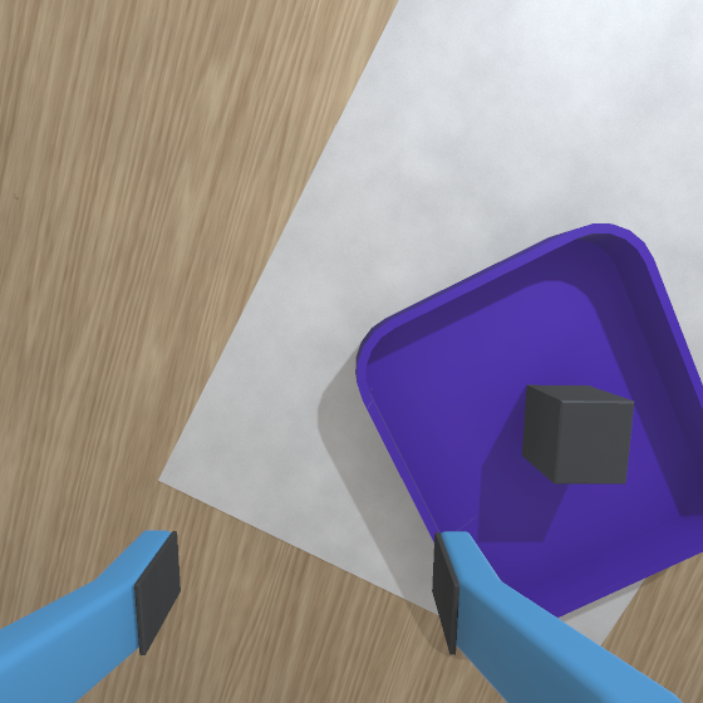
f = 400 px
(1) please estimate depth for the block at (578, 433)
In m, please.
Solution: 0.208m
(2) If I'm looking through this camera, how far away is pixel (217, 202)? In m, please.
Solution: 0.232m
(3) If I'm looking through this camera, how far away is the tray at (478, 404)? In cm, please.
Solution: 24.6cm
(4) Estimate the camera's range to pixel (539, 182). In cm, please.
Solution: 23.4cm
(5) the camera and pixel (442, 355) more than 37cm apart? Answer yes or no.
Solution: no
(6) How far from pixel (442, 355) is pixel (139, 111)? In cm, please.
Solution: 22.1cm
